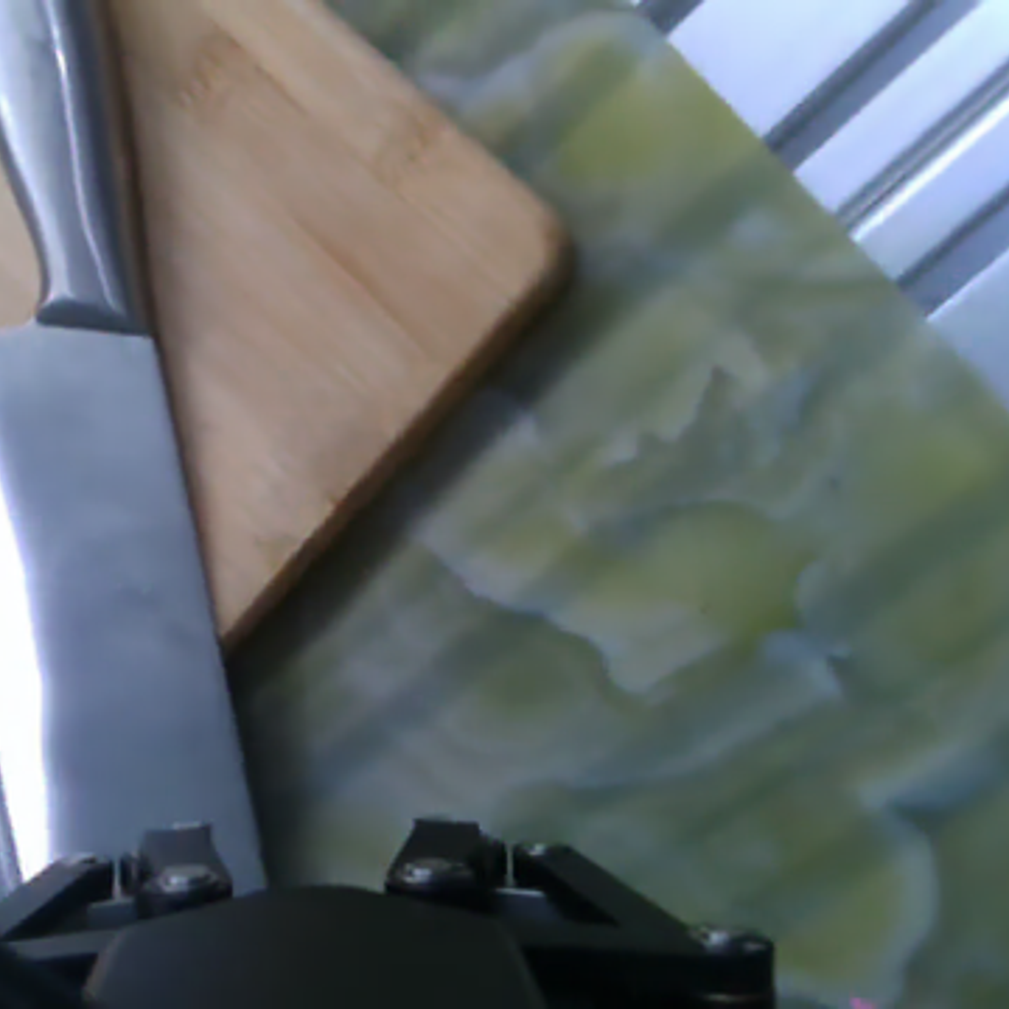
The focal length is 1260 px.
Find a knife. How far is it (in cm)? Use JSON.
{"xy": [26, 444], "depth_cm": 30.5}
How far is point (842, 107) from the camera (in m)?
0.26
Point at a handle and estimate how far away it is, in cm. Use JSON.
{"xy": [37, 74], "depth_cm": 29.0}
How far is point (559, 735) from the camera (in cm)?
28.6
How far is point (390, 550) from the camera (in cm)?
30.1
